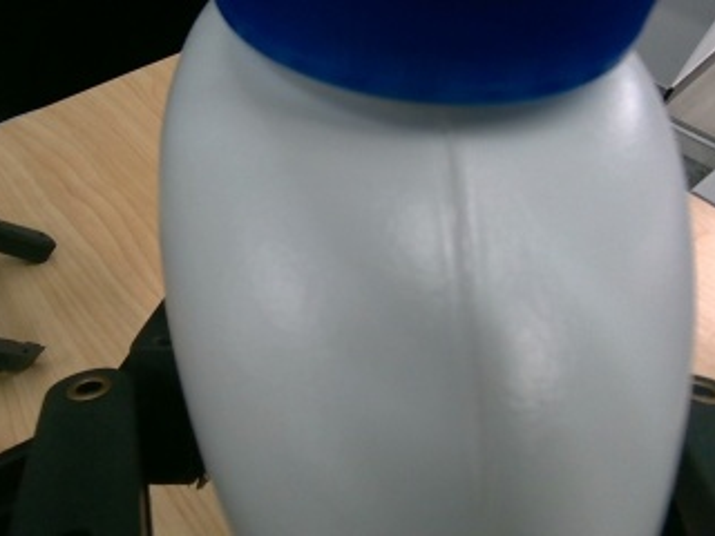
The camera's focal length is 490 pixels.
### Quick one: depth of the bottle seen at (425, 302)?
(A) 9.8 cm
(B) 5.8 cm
B

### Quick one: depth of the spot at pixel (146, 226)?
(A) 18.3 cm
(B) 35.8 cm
B

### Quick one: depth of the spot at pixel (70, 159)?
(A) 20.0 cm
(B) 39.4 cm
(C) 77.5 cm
B

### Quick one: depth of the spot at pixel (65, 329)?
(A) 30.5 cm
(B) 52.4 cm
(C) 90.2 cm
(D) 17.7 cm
A

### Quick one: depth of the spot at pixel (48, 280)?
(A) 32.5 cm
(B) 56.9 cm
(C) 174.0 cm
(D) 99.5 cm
A

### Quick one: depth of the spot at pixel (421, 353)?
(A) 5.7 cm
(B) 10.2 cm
A

